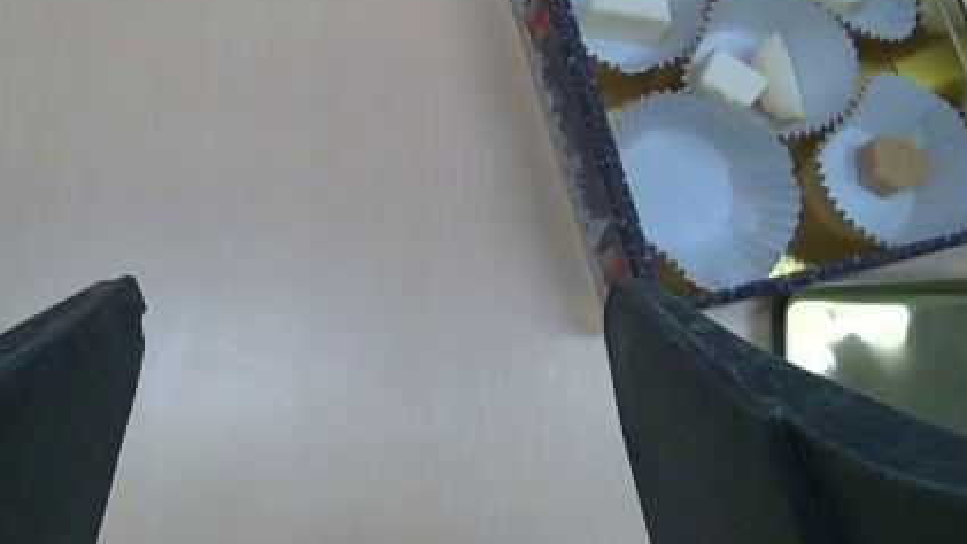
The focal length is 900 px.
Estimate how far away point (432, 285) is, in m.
0.36
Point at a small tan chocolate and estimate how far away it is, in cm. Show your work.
Location: (894, 164)
Edge pixels: (860, 180), (922, 149)
Size in pixels = √((922 - 860)² + (180 - 149)²) = 69 px
Real size ≈ 2.9 cm
Depth = focal length × real size / size in pixels = 900 × 2.9 / 69 = 37.8 cm
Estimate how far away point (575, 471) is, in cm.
34.9
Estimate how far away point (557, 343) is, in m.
0.36
